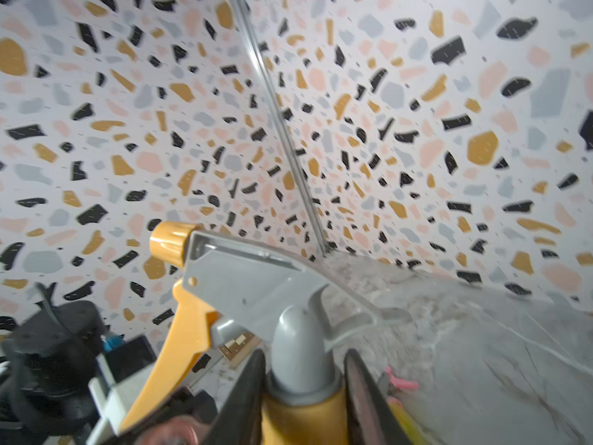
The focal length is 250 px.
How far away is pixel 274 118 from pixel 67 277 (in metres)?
0.691

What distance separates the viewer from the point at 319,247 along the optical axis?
1.037m

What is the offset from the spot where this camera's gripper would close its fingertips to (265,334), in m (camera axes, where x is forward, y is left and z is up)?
(0.000, 0.016, 0.010)

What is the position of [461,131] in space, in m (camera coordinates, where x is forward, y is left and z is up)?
(0.498, -0.340, 0.175)

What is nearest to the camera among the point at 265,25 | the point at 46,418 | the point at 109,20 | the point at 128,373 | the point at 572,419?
the point at 128,373

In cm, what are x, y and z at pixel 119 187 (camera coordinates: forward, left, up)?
(64.4, 44.5, 8.2)

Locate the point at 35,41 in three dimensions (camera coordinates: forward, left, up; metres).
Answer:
(0.542, 0.548, 0.355)

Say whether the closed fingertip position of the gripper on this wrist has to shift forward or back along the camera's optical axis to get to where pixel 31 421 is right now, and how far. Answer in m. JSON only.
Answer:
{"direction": "forward", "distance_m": 0.129}

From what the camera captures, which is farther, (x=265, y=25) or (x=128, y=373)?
(x=265, y=25)

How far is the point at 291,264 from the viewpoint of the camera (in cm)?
9.5

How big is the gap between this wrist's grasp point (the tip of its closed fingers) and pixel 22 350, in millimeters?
253

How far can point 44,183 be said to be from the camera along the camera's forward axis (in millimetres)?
565

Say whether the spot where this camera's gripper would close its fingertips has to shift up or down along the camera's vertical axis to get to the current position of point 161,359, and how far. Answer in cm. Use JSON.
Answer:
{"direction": "down", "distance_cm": 2.2}

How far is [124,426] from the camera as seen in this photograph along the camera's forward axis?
0.161 meters

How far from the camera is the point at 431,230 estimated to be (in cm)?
65.7

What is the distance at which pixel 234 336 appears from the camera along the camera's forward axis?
143mm

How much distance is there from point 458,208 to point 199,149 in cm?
71.1

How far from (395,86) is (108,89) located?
2.231ft

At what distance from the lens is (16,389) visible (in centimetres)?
21.7

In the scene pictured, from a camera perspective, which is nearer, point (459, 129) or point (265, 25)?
point (459, 129)

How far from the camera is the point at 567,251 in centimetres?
45.9

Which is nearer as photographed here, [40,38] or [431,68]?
[431,68]

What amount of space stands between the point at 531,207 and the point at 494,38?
0.298 meters

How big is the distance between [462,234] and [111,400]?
689 millimetres

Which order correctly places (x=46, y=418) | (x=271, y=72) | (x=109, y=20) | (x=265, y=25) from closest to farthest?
(x=46, y=418), (x=109, y=20), (x=265, y=25), (x=271, y=72)

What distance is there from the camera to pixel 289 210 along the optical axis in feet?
3.106

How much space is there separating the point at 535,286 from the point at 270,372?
70.1 centimetres
